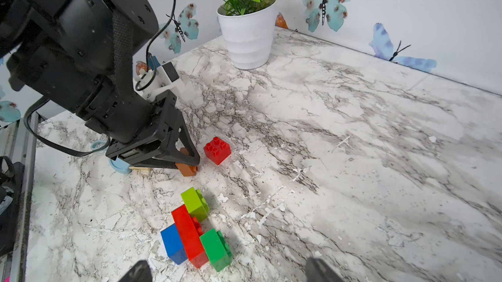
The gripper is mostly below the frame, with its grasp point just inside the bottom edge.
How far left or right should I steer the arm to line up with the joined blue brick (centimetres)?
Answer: Close to 5.9 cm left.
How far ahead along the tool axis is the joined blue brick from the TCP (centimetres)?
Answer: Approx. 10.5 cm.
